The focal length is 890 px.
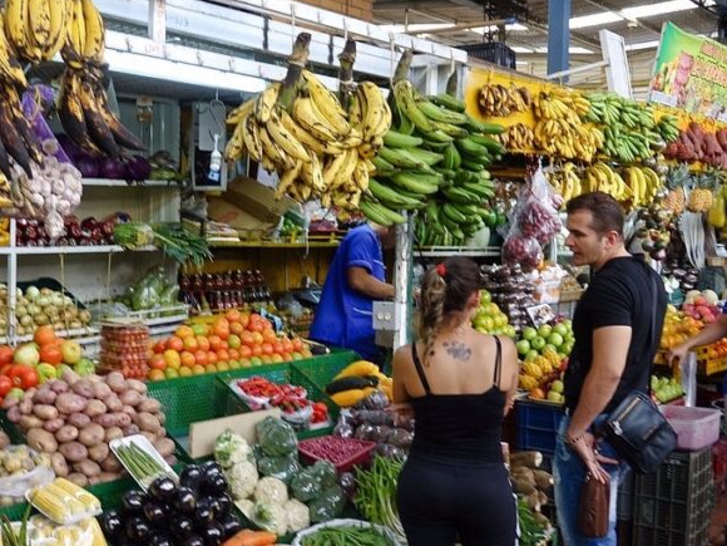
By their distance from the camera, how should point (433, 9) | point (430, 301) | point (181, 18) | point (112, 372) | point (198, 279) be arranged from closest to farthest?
point (430, 301) < point (181, 18) < point (112, 372) < point (198, 279) < point (433, 9)

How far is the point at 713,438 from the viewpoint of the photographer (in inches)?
197

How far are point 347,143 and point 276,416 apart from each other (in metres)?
1.42

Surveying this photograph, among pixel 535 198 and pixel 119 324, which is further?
pixel 535 198

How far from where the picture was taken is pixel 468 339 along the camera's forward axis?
3.15 metres

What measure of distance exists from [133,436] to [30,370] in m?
0.68

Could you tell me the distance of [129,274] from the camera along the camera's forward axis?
791cm

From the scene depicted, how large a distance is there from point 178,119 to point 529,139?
3.13 meters

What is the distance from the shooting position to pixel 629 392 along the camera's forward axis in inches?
144

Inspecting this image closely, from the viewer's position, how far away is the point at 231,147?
3.88 m

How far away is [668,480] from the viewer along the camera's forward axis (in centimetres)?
488

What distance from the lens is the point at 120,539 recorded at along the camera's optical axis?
3.31 meters

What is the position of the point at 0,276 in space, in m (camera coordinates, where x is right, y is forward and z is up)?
(-2.88, 7.02, -0.03)

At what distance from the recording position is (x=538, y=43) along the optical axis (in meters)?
15.9

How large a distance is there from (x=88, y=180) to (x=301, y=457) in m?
3.40

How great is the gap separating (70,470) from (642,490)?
308 centimetres

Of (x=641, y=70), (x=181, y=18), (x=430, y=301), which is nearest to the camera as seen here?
(x=430, y=301)

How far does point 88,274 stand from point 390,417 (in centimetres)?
408

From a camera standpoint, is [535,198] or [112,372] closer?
[112,372]

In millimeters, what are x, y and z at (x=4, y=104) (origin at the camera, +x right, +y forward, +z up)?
(-1082, 2677, 505)

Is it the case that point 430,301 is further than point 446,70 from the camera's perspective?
No

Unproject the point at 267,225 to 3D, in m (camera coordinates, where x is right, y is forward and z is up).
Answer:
(-0.81, 7.52, 0.40)

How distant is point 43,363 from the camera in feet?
14.5
